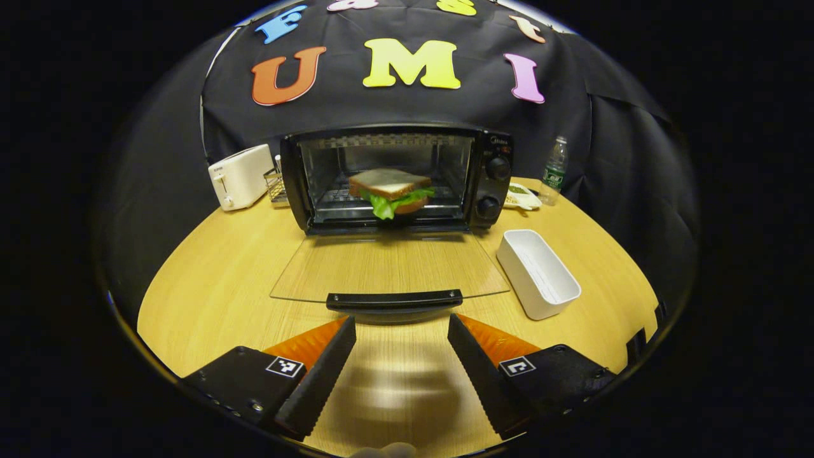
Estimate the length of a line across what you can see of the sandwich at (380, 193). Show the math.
True span ≈ 13.3 cm
Endpoints: (350, 193), (434, 193)
Span in the image = 434 - 350 = 84 px
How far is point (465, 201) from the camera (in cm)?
29.1
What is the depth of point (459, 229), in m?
0.303
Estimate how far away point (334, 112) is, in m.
0.500
